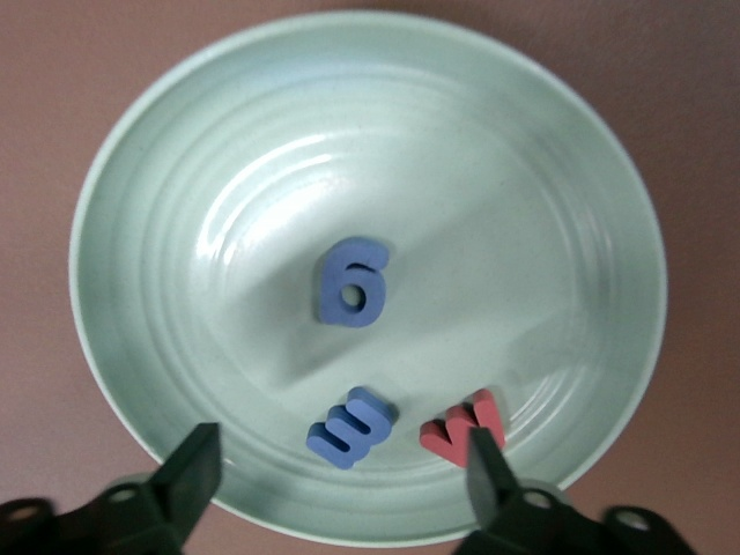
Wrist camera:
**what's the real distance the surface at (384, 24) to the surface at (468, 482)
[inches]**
5.6 inches.

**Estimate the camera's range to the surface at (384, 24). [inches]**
4.5 inches.

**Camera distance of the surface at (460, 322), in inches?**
6.7 inches.

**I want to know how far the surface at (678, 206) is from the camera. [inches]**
6.0 inches.

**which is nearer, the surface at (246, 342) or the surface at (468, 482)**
The surface at (468, 482).

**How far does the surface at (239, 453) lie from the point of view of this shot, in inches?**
7.7 inches.

